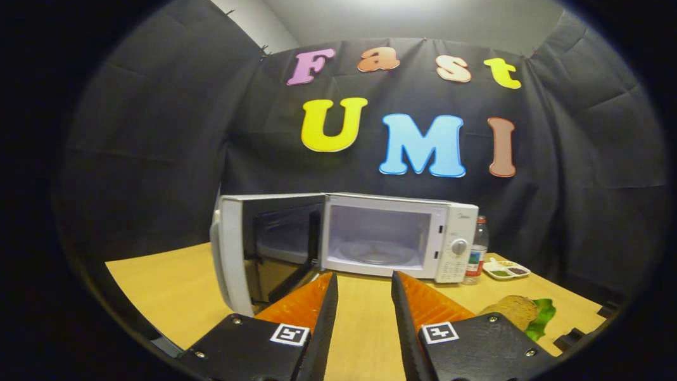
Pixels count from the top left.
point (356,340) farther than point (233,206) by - 53 mm
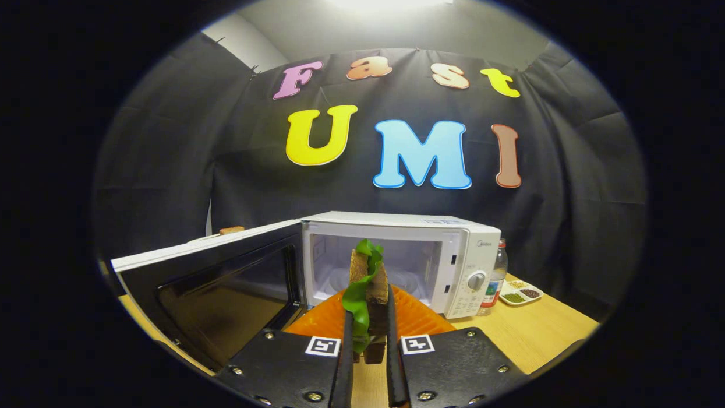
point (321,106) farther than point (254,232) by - 531 mm
